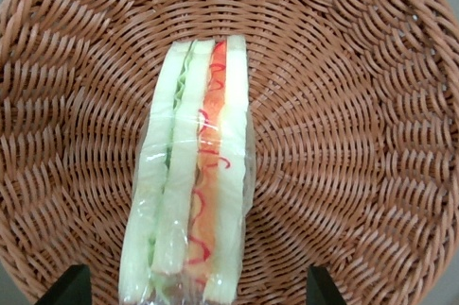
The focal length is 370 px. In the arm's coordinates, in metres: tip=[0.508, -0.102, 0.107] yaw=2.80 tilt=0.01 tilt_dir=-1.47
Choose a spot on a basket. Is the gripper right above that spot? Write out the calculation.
Basket: at (365, 102)
Where the gripper would land: (201, 272)
Error right in the picture ≈ 0.103 m
Error up in the picture ≈ 0.073 m
Picture right, in the arm's axes = (cos(yaw), sin(yaw)) = (cos(2.80), sin(2.80)) = (-0.942, 0.335)
Picture up, in the arm's axes = (-sin(yaw), cos(yaw)) = (-0.335, -0.942)
Move = error right · picture right + error up · picture up = 0.103 · (-0.942, 0.335) + 0.073 · (-0.335, -0.942) = (-0.121, -0.034) m
Target = tip + move = (0.508, -0.102) + (-0.121, -0.034) = (0.387, -0.136) m
Length of the move = √((-0.121)² + (-0.034)²) = 0.126 m
Lined up (within 0.02 m)? 0.126 ≥ 0.02, so no
